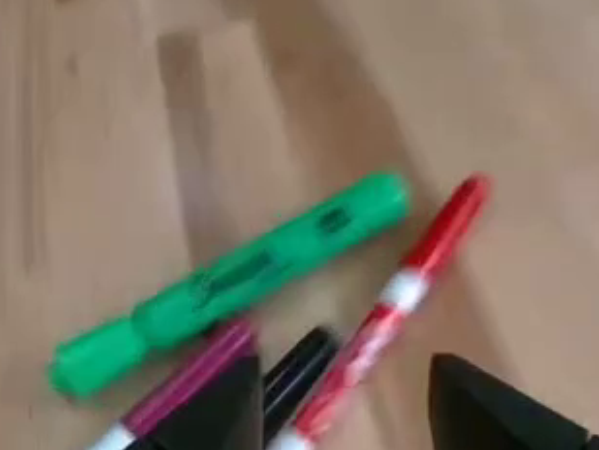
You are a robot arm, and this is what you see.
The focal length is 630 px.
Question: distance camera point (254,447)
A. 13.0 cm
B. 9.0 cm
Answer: B

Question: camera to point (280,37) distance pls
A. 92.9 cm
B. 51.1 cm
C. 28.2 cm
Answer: C

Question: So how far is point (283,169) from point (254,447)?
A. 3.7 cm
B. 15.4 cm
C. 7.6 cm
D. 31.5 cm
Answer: B

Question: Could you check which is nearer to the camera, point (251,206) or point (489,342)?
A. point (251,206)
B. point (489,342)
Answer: B

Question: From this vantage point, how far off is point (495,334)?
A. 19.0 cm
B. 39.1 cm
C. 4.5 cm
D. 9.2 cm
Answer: A

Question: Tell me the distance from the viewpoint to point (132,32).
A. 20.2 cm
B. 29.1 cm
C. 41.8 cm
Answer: B

